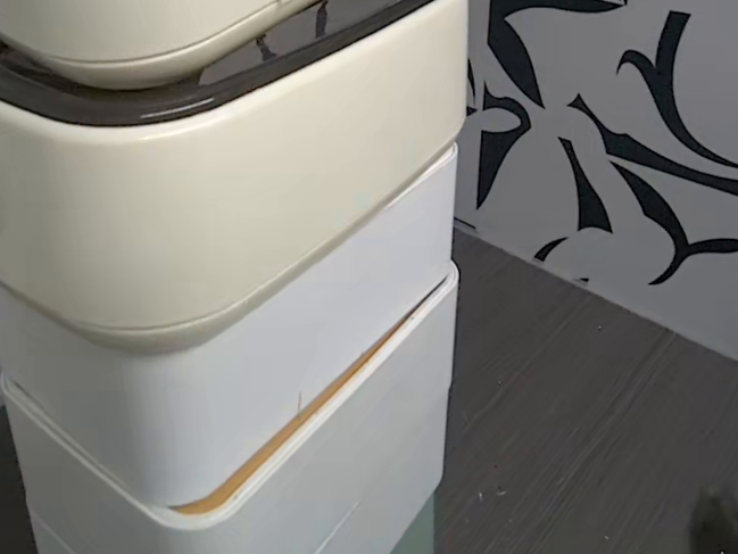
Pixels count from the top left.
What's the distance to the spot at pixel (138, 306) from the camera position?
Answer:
About 20.5 centimeters.
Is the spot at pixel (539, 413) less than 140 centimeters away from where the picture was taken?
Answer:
Yes.
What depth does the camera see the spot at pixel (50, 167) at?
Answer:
About 18.5 centimeters.
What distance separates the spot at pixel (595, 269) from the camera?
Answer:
About 97.3 centimeters.
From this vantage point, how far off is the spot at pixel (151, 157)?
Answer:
About 18.4 centimeters.
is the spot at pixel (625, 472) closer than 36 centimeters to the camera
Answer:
No.
